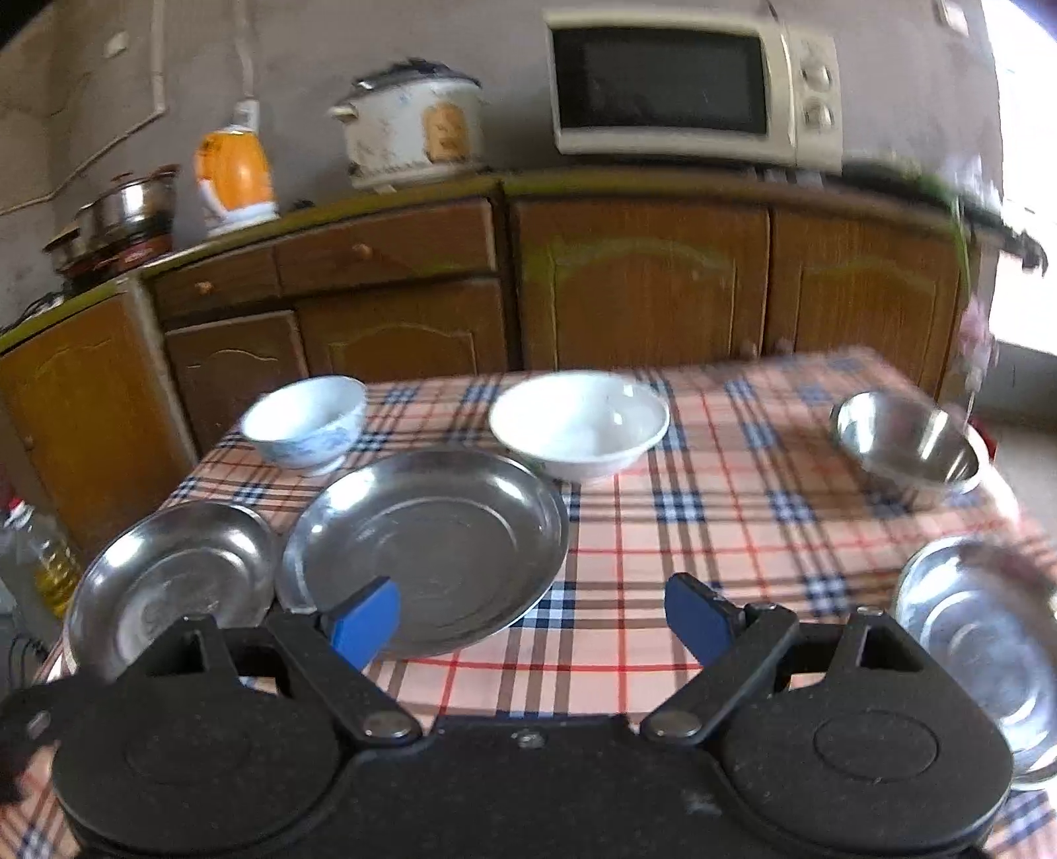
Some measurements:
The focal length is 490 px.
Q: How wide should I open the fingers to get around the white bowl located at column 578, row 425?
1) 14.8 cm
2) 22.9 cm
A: 1)
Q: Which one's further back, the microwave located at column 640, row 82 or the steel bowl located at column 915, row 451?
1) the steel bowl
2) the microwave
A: 2)
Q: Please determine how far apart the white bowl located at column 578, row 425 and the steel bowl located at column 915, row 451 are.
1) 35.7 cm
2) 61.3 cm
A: 1)
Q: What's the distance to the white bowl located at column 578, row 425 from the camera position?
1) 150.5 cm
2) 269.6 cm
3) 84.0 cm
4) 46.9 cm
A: 4)
